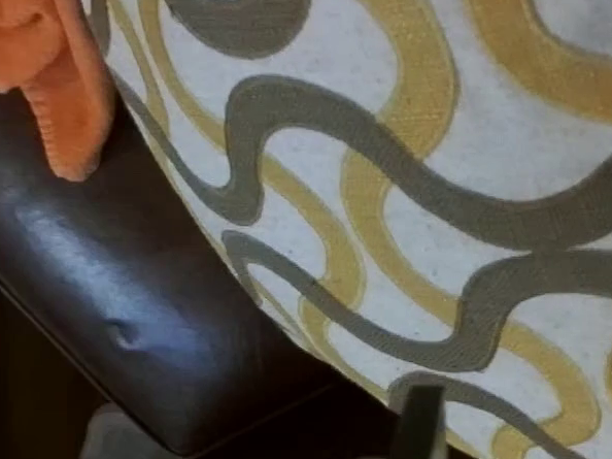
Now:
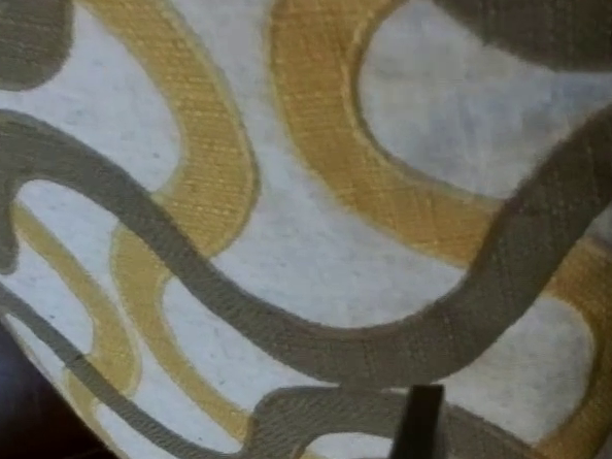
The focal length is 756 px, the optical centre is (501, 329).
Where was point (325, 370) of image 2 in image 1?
[519, 240]
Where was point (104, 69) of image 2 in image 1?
[336, 19]
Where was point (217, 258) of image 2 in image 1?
[429, 158]
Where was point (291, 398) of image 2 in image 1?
[492, 273]
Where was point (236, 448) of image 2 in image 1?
[447, 333]
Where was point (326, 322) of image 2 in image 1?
[516, 197]
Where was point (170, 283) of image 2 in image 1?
[390, 192]
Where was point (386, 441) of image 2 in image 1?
[574, 296]
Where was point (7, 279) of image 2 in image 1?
[252, 228]
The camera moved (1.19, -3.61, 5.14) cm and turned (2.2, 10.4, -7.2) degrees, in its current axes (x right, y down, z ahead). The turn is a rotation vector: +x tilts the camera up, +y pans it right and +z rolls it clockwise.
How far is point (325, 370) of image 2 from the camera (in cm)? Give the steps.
Match in image 1: (519, 240)
Lens distortion: small
Corrected for the turn = (519, 240) rotated by (-2.2, -10.4, 7.2) degrees = (391, 263)
Parallax in y = 263 − 370 = -107 px
Pixels from centre = 263 − 329 = -66 px
Depth = (focal length × move down − pixels from centre × move ahead) ÷ parallax = (756 × (-3.61) − (-66) × 5.14) ÷ (-107) = (-2729.16 − (-339.24)) ÷ (-107) = -2389.92 ÷ (-107) = 22.3 cm
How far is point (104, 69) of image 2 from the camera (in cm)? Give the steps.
Match in image 1: (336, 19)
Lens distortion: small
Corrected for the turn = (336, 19) rotated by (-2.2, -10.4, 7.2) degrees = (230, 9)
Parallax in x = 230 − 104 = 126 px
Pixels from centre = 230 − 501 = -271 px
Depth = (focal length × move right − pixels from centre × move ahead) ÷ parallax = (756 × 1.19 − (-271) × 5.14) ÷ 126 = (899.64 − (-1392.94)) ÷ 126 = 2292.58 ÷ 126 = 18.2 cm
